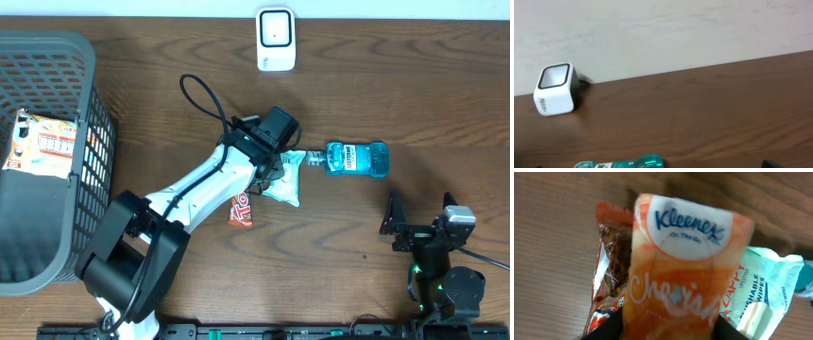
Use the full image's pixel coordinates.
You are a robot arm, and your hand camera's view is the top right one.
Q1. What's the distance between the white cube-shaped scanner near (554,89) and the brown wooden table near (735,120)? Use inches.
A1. 15.1

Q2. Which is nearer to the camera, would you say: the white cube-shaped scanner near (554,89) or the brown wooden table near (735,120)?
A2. brown wooden table

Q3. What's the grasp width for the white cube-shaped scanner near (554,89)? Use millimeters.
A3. 104

